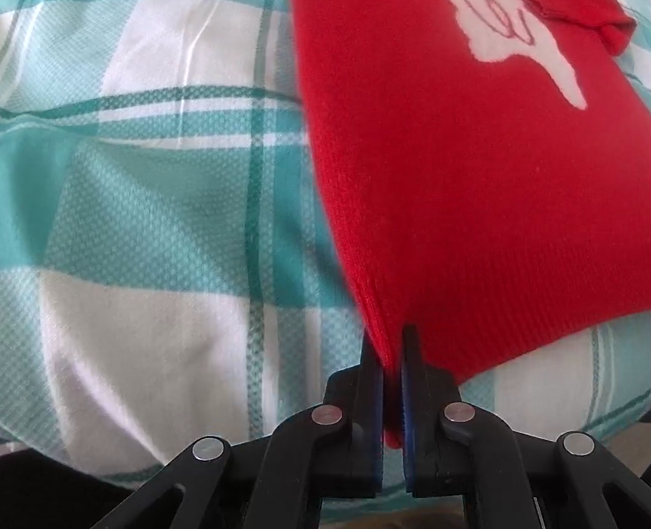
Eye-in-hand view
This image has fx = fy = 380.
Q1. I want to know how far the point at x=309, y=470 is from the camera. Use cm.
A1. 6.7 centimeters.

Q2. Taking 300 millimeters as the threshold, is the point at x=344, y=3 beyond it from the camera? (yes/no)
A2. No.

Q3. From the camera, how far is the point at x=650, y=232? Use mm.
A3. 215 millimeters.

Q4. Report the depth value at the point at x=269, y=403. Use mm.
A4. 126 millimeters.

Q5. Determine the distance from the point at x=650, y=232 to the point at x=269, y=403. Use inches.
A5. 11.3 inches.

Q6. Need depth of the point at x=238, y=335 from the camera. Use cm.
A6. 13.0 centimeters.

